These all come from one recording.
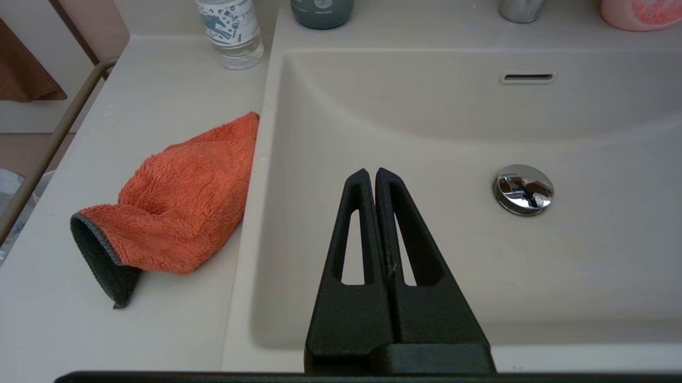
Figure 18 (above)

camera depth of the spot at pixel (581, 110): 18.8 in
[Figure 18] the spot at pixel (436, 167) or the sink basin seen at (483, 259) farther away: The spot at pixel (436, 167)
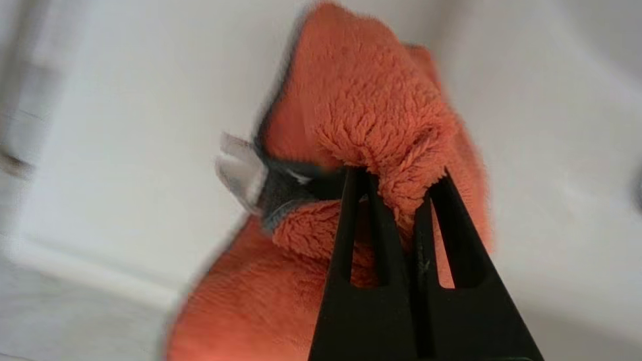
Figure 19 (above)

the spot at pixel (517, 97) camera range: 14.4 in
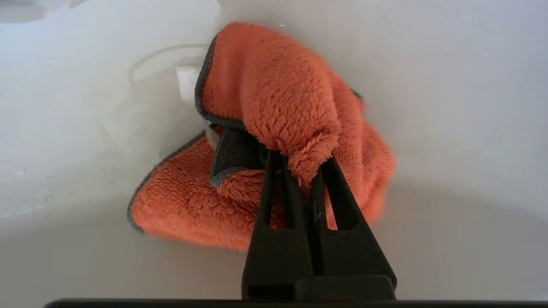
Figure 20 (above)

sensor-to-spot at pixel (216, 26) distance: 6.4 in
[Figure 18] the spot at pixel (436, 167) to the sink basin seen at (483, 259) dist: 5.3 in
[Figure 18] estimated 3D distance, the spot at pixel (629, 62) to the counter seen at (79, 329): 27.5 in
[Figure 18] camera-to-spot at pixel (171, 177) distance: 14.0 in
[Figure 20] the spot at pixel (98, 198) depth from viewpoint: 7.4 in
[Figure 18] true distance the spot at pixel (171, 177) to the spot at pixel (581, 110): 21.2 in
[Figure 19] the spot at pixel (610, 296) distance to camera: 15.6 in
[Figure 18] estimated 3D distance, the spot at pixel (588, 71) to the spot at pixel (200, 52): 22.4 in
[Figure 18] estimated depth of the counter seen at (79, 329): 12.4 in
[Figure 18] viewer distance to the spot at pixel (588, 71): 17.7 in
